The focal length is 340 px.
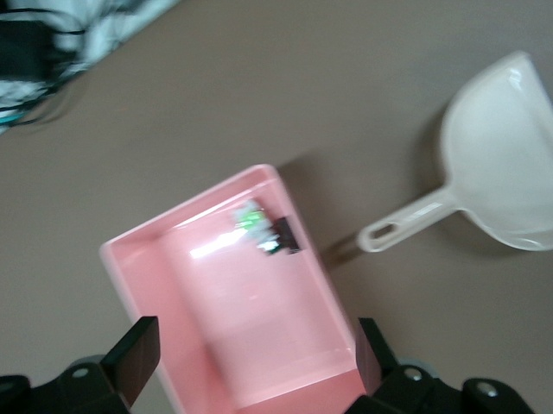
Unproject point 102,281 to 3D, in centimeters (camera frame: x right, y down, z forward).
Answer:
(-28.6, 11.5, 53.7)

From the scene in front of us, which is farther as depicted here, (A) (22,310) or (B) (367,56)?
(A) (22,310)

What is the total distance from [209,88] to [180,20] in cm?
11.4

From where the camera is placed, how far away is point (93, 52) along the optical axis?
1.718 ft

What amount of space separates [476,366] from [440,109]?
0.350 m

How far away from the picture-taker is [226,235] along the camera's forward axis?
499 mm

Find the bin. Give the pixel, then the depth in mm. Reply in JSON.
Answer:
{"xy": [260, 320], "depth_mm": 497}

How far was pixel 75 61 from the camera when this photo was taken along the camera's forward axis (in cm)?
52.7

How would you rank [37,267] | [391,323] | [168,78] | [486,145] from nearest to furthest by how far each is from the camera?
[486,145]
[391,323]
[168,78]
[37,267]

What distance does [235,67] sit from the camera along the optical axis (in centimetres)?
48.5

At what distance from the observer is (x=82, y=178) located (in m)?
0.535

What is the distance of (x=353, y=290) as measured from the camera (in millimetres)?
474

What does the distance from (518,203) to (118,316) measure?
605 millimetres

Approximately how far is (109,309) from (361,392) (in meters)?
0.403

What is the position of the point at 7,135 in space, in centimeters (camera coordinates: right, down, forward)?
(-45.7, -12.6, 55.8)

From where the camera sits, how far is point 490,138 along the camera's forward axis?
1.407ft

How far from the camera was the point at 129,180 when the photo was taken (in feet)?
1.709

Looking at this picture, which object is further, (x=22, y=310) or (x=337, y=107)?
(x=22, y=310)

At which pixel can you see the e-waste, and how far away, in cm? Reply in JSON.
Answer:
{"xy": [263, 228], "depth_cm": 45.5}
